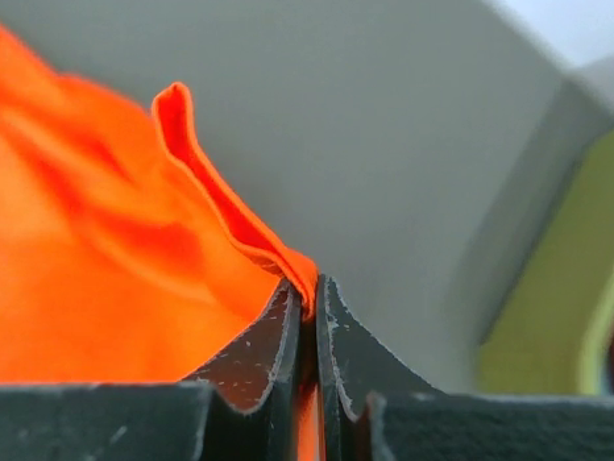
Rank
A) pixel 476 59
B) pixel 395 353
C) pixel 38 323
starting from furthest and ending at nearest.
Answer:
pixel 476 59 > pixel 395 353 > pixel 38 323

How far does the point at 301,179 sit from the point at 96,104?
17.8 centimetres

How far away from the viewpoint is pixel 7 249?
0.39m

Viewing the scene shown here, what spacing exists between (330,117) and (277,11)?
116 mm

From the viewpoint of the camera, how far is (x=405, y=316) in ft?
1.53

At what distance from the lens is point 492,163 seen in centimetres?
51.9

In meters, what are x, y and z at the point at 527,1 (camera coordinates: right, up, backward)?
(0.237, 0.246, -0.537)

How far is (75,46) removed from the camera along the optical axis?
438 mm

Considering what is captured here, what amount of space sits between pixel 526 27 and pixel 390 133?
221mm

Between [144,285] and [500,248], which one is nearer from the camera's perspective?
[144,285]

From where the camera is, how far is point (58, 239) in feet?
1.30

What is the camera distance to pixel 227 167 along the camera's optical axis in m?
0.45

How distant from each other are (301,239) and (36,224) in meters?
0.21

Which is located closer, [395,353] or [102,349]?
[102,349]

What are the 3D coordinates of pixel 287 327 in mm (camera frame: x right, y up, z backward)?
(-4, -19, -105)

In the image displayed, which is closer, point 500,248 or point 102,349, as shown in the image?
point 102,349

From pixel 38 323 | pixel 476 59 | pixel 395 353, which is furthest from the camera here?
pixel 476 59

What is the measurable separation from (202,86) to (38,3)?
15.1 cm

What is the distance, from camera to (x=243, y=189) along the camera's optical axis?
17.74 inches

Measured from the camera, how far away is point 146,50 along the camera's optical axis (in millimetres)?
453

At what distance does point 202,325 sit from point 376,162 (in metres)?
0.22

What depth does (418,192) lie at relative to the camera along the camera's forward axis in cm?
49.2

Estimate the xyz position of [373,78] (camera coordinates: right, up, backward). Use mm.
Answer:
(66, 150, -503)
